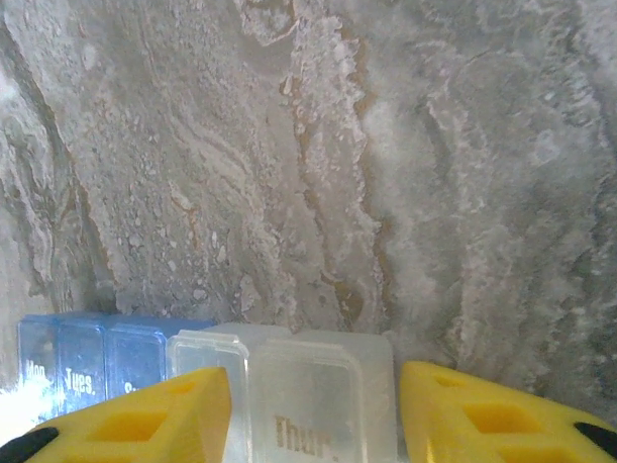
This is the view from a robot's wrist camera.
**Estimate the camera's range to the spot at pixel [450, 259]. Report lengths in centimeters.**
9 centimeters

**the spot at pixel [287, 57] vs the spot at pixel [253, 403], which is further away**
the spot at pixel [287, 57]

**What's the depth to the spot at pixel [550, 62] (centimeters)?**
8 centimeters

**Using depth, how far is the spot at pixel [253, 403] from the spot at pixel [218, 272] (centimeters)?**
5 centimeters

**Figure out whether the spot at pixel [126, 313] or the spot at pixel [218, 272] is nearer the camera.**
the spot at pixel [218, 272]

**The spot at pixel [437, 273] — depth (centimeters)?**
9 centimeters

**Estimate the real-world distance between the spot at pixel [550, 62] and the spot at pixel [126, 313]. Report lengths in centimeters.**
16 centimeters

